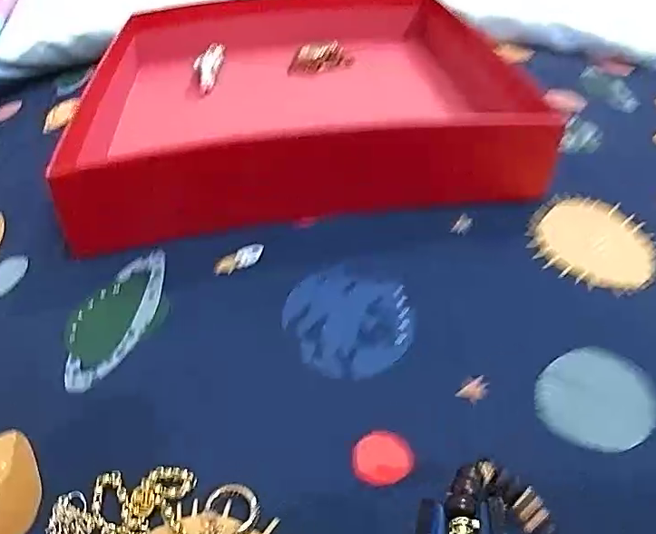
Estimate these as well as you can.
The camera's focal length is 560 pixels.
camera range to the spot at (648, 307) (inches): 9
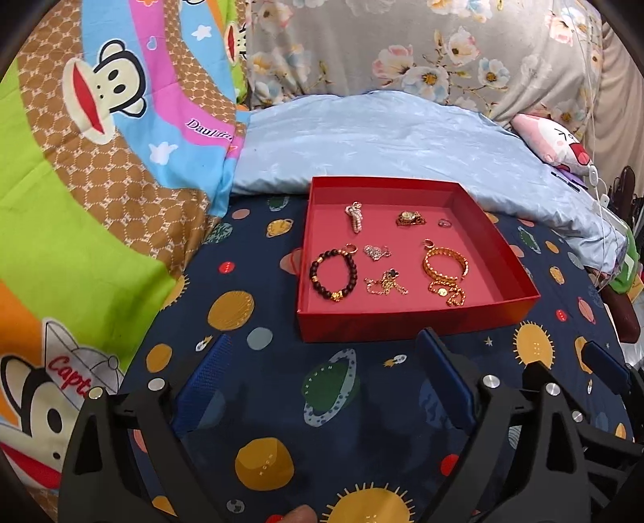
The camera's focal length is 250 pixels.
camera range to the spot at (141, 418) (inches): 2
